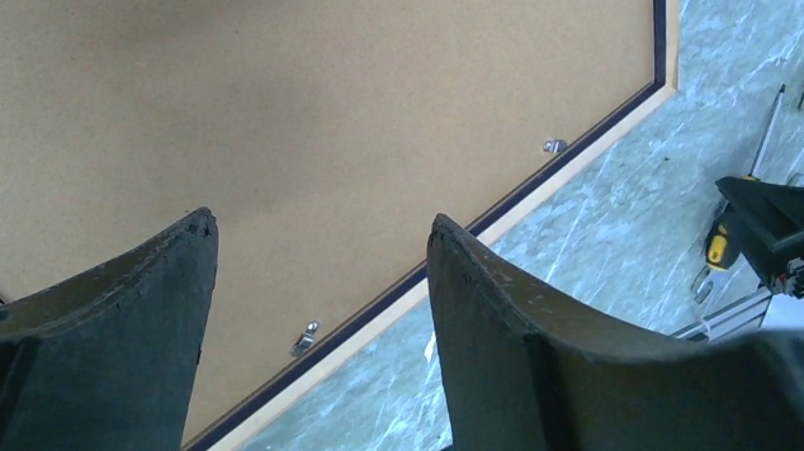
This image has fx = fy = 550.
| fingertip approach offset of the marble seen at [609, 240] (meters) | 0.164 |
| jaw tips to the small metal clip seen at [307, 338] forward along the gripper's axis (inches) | 1.4 |
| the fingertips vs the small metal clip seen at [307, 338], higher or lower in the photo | higher |
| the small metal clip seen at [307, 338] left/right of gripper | left |
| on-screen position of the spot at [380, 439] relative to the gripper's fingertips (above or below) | below |
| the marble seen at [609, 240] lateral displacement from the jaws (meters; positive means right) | 0.233 |
